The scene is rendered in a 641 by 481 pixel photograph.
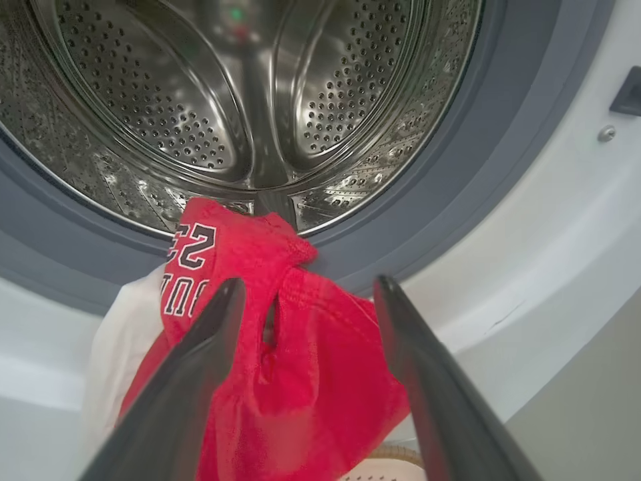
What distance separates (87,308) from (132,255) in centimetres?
4.6

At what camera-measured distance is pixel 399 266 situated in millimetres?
227

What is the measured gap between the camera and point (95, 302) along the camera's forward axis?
212mm

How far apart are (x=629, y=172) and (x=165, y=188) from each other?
49.1 cm

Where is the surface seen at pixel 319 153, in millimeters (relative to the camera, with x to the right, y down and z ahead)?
(-2, -141, 532)

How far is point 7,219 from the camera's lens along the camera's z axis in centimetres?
18.0

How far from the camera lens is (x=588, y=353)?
25.4 cm

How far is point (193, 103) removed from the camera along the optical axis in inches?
18.17

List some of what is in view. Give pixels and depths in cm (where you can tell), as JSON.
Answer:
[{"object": "steel drum", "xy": [201, 100], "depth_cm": 46.4}, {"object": "hanging jersey", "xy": [288, 374]}]

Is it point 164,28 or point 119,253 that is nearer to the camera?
point 119,253

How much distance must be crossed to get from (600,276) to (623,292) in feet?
0.081

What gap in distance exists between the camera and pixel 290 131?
512 mm

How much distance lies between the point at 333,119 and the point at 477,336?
0.382m

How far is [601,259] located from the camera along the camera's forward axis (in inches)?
8.37

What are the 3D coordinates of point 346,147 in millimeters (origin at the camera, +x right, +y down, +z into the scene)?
(41, -150, 530)

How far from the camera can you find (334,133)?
522 millimetres

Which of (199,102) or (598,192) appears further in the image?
(199,102)

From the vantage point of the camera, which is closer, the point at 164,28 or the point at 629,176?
the point at 629,176
